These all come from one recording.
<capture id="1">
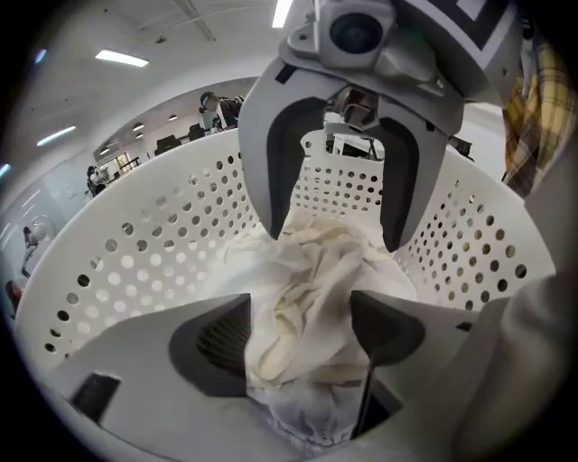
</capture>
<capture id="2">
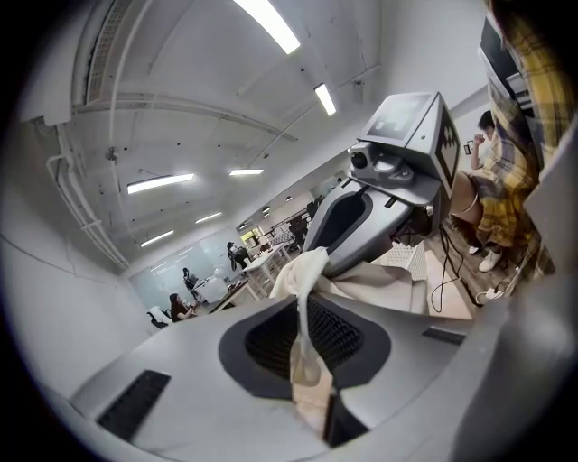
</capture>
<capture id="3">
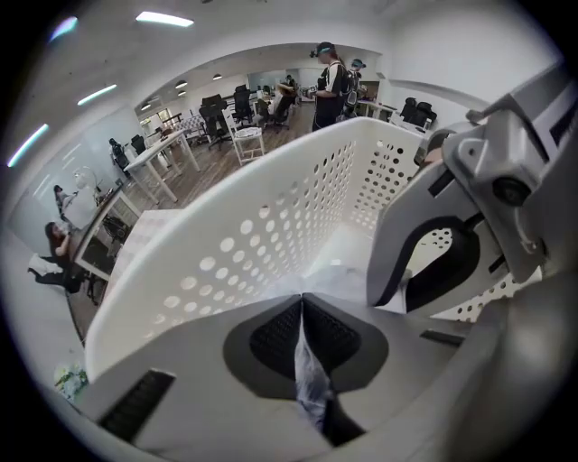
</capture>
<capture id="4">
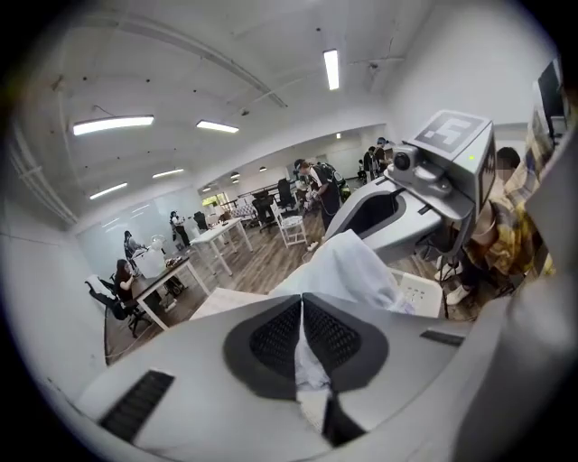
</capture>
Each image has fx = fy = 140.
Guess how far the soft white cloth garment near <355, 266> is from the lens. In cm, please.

9.1

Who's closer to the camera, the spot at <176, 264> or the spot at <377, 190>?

spot at <377, 190>

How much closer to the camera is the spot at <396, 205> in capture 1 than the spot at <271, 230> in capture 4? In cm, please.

357.8

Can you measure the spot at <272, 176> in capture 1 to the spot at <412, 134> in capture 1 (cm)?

10.0

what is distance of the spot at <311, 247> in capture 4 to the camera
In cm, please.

233.2

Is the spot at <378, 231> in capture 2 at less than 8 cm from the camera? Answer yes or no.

No.

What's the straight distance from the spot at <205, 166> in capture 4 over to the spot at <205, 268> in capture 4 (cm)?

416.4

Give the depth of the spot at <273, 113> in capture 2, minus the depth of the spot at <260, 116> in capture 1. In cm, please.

246.1

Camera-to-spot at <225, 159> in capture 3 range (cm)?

213.9

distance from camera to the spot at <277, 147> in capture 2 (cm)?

422.1

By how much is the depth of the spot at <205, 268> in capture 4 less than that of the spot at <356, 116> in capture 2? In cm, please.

69.0

